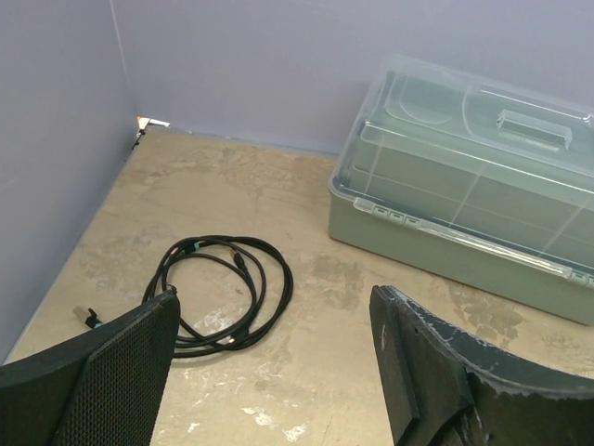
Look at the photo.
Along the camera's viewing axis, the surface at (225, 83) is 66.9 cm out.
Along the camera's viewing axis, the surface at (84, 149) is 58.4 cm out.
In this image, the depth of the surface at (214, 131) is roughly 73.9 cm.
The distance between the lens and the surface at (406, 292) is 55.1 cm.
Relative to the camera, the surface at (484, 220) sits at a depth of 46.4 cm.
